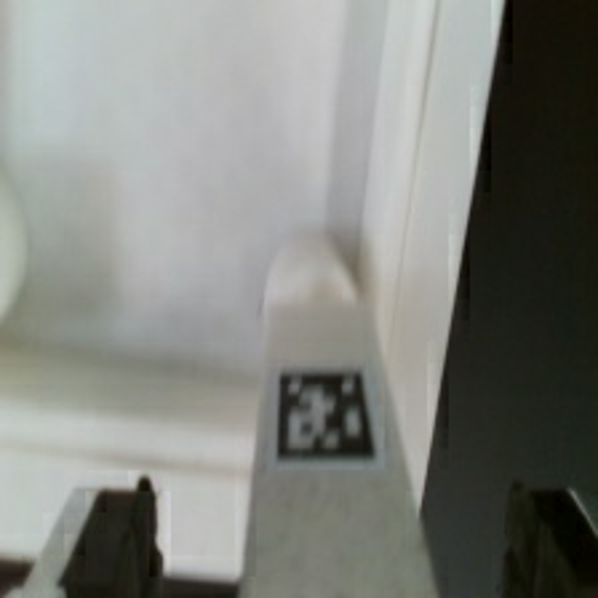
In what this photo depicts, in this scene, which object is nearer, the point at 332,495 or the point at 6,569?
the point at 332,495

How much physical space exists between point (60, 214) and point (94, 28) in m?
0.037

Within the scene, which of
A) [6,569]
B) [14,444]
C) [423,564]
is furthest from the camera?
[6,569]

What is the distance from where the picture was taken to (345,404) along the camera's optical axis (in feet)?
0.313

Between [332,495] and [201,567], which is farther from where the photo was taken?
[201,567]

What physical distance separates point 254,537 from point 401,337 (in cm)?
8.4

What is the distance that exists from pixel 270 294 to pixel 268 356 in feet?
0.151

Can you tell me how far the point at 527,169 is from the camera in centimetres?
17.4

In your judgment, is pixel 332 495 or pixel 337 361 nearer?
pixel 332 495

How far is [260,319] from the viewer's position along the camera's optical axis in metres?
0.162

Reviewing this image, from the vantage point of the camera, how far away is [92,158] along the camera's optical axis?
14.4 centimetres

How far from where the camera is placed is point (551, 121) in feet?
0.565

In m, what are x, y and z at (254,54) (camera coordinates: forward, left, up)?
(0.148, 0.017, 0.047)

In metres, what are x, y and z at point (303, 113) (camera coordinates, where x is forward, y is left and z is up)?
(0.154, 0.000, 0.037)

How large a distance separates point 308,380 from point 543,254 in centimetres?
13.2

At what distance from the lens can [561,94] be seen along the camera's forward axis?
17.1 centimetres

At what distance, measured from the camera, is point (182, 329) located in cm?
15.7

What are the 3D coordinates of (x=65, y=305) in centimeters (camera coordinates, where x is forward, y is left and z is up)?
(14.9, 8.4, -0.2)

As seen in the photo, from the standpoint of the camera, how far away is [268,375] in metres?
0.102

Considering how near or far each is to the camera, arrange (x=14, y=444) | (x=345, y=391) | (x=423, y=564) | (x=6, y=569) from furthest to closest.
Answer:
(x=6, y=569), (x=14, y=444), (x=345, y=391), (x=423, y=564)

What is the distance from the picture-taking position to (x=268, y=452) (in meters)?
0.086

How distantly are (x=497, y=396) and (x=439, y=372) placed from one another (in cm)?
5.7
